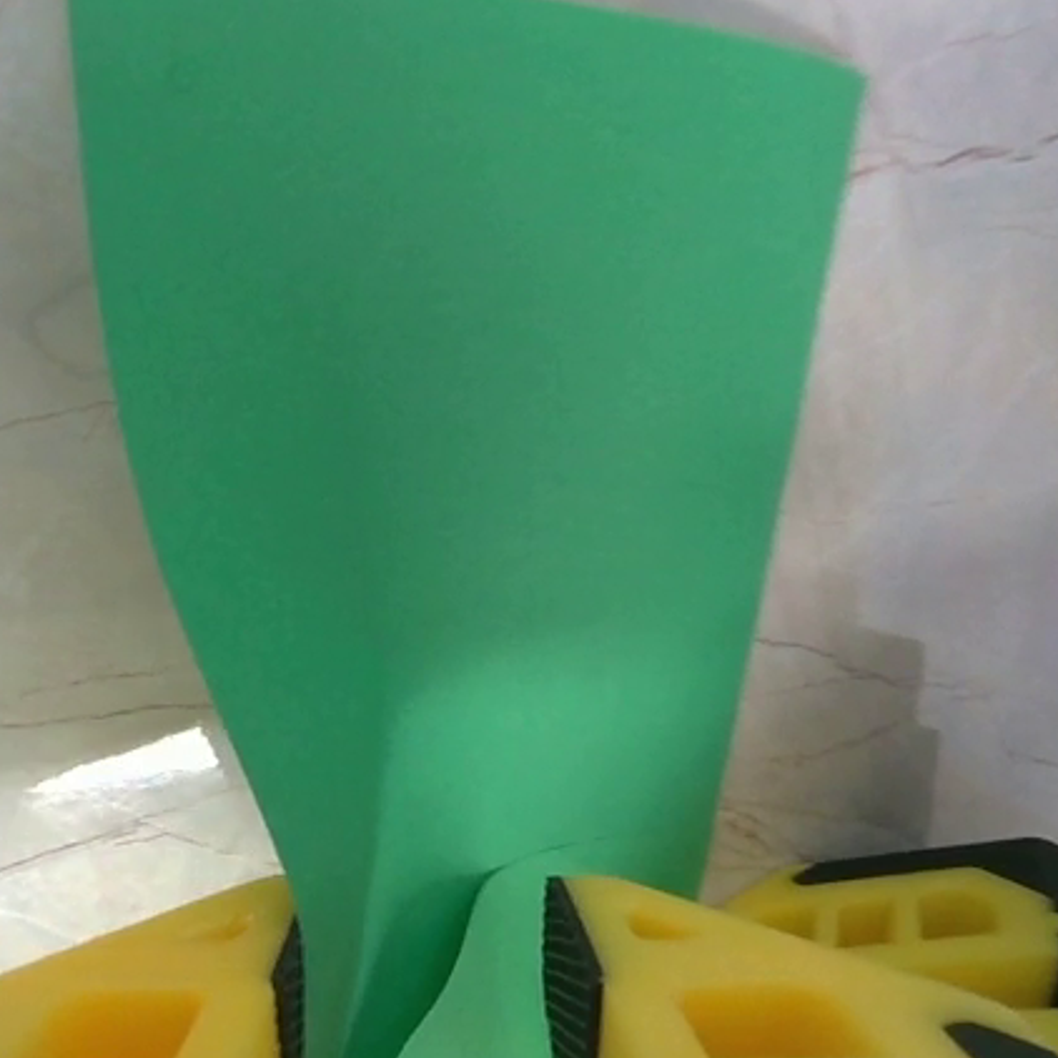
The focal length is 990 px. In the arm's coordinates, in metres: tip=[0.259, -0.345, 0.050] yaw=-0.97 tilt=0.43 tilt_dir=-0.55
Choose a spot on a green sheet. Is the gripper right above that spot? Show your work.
Green sheet: at (462, 259)
Spot straight below the gripper: (333, 771)
Offset right in the picture ≈ 0.016 m
Offset up in the picture ≈ 0.061 m
Picture right, in the arm's axes = (cos(yaw), sin(yaw)) = (cos(-0.97), sin(-0.97)) = (0.565, -0.825)
Picture up, in the arm's axes = (-sin(yaw), cos(yaw)) = (0.825, 0.565)
Move = offset right × picture right + offset up × picture up = 0.016 × (0.565, -0.825) + 0.061 × (0.825, 0.565) = (0.059, 0.021) m
Goal = tip + move = (0.259, -0.345) + (0.059, 0.021) = (0.318, -0.324) m
Length of the move = √(0.059² + 0.021²) = 0.063 m
Lined up (within 0.02 m)? 0.063 ≥ 0.02, so no
